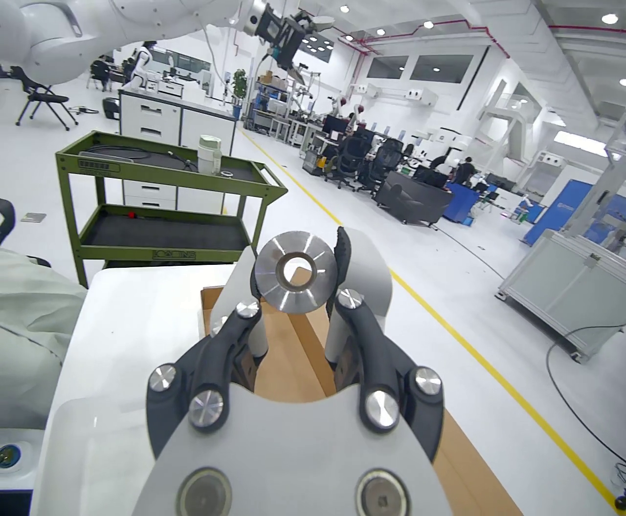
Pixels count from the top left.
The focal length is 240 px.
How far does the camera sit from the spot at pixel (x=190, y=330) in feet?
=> Roughly 1.7ft.
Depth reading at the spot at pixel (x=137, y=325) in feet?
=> Roughly 1.6ft.
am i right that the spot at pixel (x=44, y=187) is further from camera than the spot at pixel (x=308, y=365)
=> Yes.
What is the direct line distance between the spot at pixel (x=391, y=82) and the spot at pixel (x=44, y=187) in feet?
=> Roughly 26.3ft.
